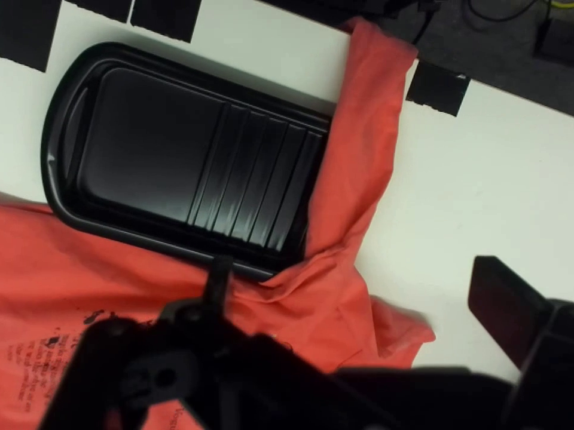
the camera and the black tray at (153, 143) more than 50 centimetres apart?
No.

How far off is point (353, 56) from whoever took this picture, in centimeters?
~36.7 centimetres.

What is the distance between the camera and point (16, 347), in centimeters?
~38.4 centimetres.

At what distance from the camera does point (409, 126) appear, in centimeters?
~39.7 centimetres.

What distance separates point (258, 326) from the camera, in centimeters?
~39.0 centimetres.

